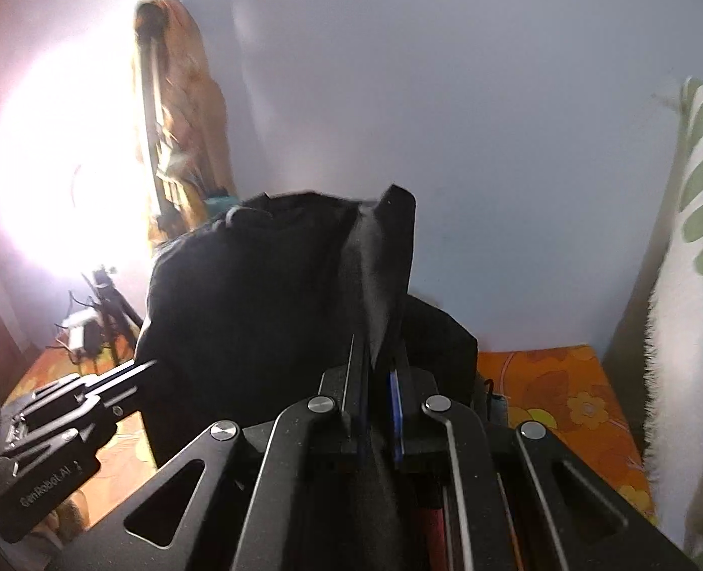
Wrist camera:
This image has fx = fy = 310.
<question>Is the spot at (x=239, y=88) more distant from the camera than 5 in? Reply YES or NO.</question>
<answer>YES</answer>
<question>Compute the depth of the spot at (x=137, y=99) in camera coordinates. Give it in inches. Roughly is fine.</question>
<answer>9 in</answer>
<question>i need the depth for the spot at (x=608, y=89)
Give it in inches. Roughly is fine.</question>
<answer>7 in</answer>
<question>What is the depth value of the spot at (x=463, y=145)? Give it in inches. Roughly is fine.</question>
<answer>10 in</answer>
